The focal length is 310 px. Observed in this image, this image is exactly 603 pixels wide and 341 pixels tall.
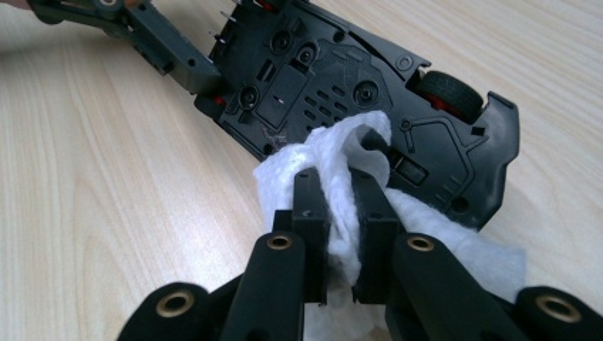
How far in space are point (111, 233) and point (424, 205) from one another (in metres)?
0.143

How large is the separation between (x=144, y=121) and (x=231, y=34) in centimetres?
8.5

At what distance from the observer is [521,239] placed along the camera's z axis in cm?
12.1

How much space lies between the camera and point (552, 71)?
16.1 centimetres

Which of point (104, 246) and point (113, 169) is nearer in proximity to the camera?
point (104, 246)

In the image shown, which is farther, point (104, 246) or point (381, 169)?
point (104, 246)

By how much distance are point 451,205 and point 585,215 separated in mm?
76

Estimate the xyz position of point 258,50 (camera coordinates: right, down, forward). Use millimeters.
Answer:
(-19, -53, 136)

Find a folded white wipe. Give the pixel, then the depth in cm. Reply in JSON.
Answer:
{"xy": [334, 164], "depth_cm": 8.7}

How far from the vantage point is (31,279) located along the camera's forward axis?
0.143 metres

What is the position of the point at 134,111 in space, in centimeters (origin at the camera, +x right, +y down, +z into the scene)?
(-10.5, -3.7, 19.4)

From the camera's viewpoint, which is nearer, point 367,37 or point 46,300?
point 367,37

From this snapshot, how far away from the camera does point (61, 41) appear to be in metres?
0.252

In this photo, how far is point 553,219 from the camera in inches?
4.84

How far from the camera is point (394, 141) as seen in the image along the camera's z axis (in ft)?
0.312

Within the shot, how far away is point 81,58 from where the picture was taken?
9.23 inches

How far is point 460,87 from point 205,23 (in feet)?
0.684

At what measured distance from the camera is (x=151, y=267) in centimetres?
13.8
